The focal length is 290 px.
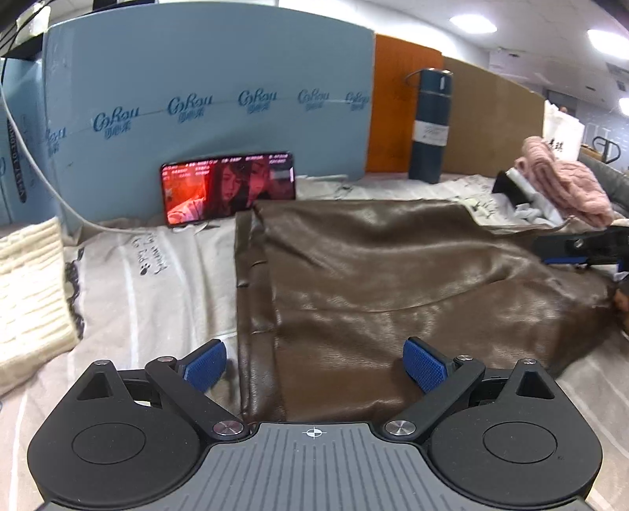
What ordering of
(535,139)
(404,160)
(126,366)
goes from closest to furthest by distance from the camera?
(126,366)
(535,139)
(404,160)

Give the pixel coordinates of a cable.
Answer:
(42, 177)

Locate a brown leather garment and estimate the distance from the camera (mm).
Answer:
(393, 283), 201 mm

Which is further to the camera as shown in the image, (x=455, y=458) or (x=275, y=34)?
(x=275, y=34)

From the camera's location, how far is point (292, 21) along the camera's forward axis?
0.908 feet

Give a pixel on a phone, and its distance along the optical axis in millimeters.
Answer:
(227,189), 312 millimeters

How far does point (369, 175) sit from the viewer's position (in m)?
0.510

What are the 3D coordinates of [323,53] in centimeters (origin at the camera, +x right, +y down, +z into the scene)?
(0.9, -30.3, 32.7)

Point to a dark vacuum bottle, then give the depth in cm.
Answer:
(430, 125), 44.9 cm

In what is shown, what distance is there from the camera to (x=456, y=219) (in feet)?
0.862

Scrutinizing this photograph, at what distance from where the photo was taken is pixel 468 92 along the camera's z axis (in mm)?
503

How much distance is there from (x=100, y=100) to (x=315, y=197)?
0.956ft

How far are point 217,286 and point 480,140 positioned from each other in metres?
0.675

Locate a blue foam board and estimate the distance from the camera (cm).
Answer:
[204, 98], 27.2 cm

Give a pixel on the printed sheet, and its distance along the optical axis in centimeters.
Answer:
(157,283), 20.3 centimeters

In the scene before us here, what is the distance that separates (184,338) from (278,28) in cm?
36.5

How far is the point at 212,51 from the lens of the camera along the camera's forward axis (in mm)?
247

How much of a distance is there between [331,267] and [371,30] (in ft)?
1.359

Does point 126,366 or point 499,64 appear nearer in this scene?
point 126,366

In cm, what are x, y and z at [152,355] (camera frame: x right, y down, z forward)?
(-9.5, 4.9, 14.6)

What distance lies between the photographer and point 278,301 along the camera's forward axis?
0.173 m

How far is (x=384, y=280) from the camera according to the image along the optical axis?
0.663 feet

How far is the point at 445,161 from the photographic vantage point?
586 millimetres
